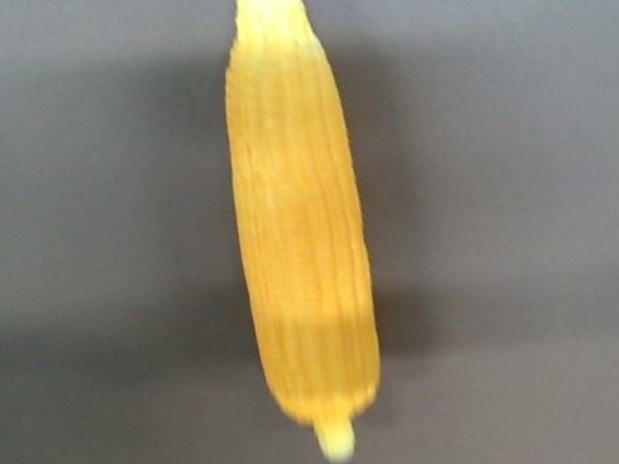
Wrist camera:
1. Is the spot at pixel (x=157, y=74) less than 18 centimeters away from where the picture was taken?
No
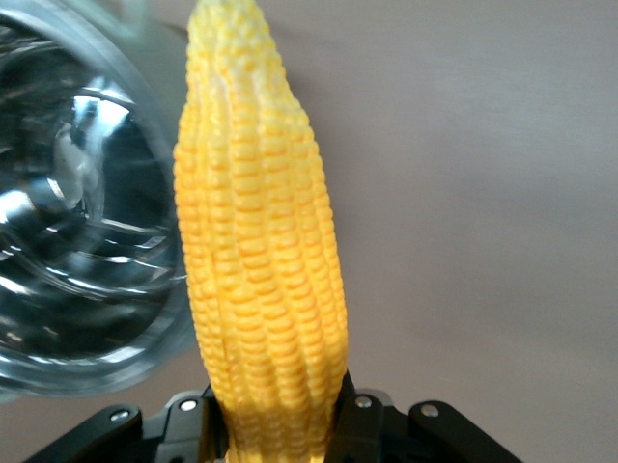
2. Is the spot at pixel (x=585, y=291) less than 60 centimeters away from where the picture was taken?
Yes
